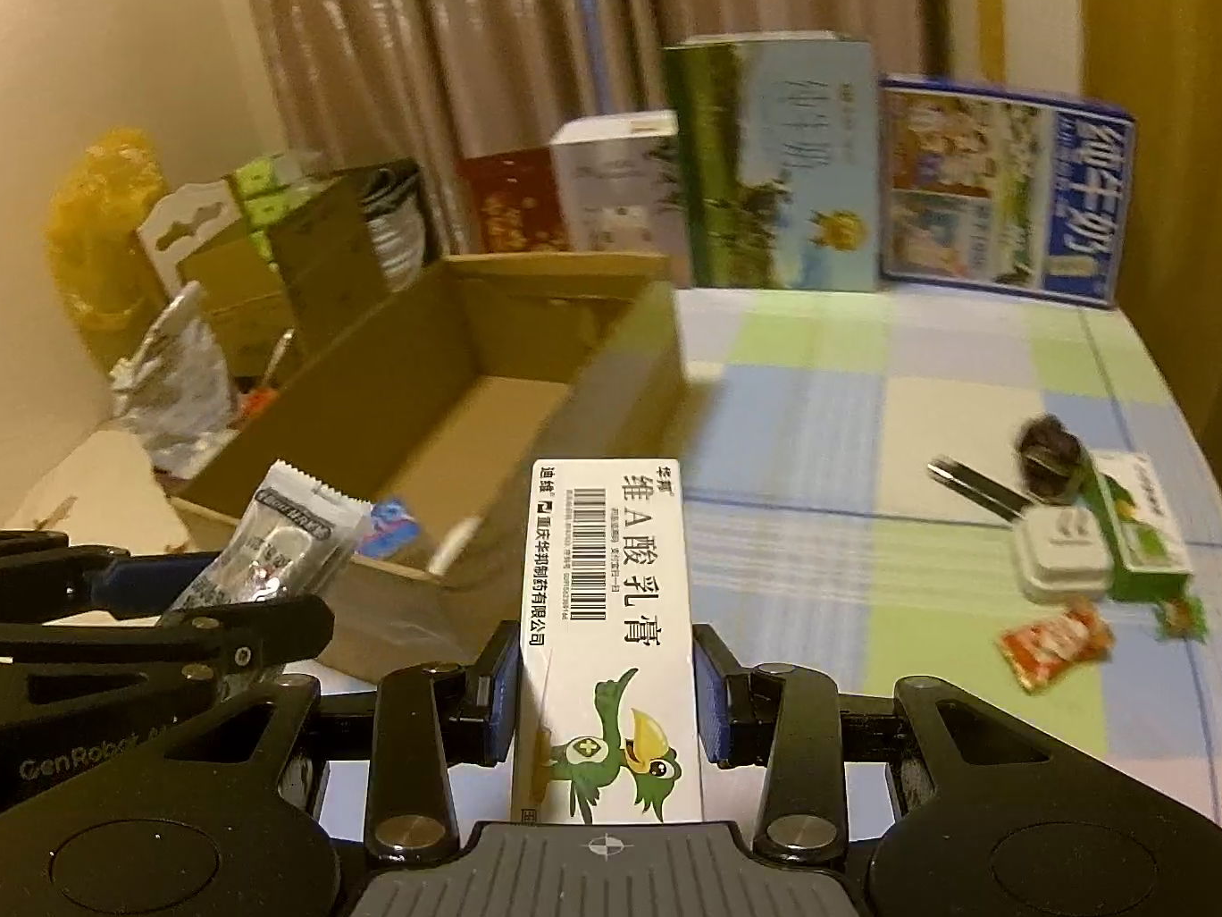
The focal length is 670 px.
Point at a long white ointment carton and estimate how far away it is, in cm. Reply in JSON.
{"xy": [612, 576], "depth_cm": 14.0}
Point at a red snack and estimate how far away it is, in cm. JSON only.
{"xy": [1054, 643], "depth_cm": 30.7}
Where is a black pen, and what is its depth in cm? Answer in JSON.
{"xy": [978, 487], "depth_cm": 41.7}
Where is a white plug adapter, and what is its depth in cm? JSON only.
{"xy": [1063, 567], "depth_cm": 33.3}
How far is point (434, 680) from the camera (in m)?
0.096
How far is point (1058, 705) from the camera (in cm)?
29.3
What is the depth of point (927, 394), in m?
0.517
